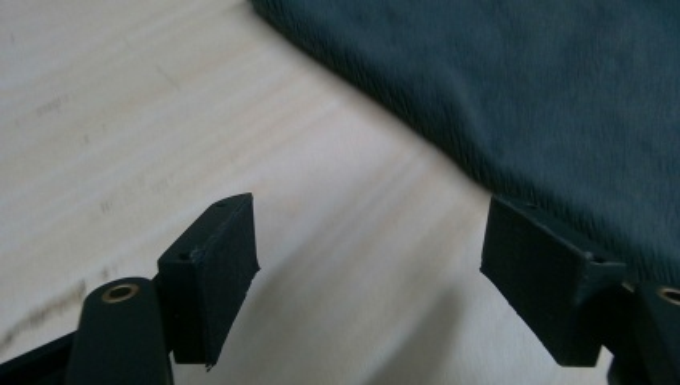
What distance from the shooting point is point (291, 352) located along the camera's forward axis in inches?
4.03

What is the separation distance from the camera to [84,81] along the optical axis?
15.2 cm

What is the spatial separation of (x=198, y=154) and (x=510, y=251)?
0.371 ft

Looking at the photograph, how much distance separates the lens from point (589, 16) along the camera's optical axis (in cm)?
17.7

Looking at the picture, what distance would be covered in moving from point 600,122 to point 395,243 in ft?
0.331

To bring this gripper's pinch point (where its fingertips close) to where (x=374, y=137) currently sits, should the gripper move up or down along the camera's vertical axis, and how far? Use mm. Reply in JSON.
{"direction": "up", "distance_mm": 30}

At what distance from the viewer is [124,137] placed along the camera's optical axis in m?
0.138

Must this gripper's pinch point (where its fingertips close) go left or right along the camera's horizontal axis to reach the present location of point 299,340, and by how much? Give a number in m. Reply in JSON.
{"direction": "left", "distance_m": 0.022}

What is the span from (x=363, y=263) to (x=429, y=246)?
2.4 cm

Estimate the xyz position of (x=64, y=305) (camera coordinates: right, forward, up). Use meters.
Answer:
(-0.084, 0.106, -0.035)

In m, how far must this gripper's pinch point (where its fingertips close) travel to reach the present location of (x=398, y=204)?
0.019

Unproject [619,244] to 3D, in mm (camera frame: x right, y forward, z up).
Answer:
(92, 113, -17)

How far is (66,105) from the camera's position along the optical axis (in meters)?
0.145

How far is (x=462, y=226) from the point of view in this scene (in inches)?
4.89

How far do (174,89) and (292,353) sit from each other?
0.120 m

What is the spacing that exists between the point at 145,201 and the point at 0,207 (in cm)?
4.9

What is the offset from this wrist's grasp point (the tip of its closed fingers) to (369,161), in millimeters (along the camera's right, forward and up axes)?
(2, 23, 20)

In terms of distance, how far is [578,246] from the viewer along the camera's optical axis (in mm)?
68

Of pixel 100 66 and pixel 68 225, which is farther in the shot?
pixel 100 66

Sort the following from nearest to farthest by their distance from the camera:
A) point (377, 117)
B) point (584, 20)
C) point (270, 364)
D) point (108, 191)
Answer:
point (270, 364) < point (108, 191) < point (377, 117) < point (584, 20)

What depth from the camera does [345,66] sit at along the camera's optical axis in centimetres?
15.3

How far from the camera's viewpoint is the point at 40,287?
108 mm

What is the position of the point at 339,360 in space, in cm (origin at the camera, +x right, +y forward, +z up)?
(0.0, 10.2, -4.9)

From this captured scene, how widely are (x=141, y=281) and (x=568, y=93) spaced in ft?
0.560

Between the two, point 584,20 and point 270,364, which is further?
point 584,20

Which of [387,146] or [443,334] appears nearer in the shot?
[443,334]

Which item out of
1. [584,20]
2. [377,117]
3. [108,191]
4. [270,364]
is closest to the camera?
[270,364]
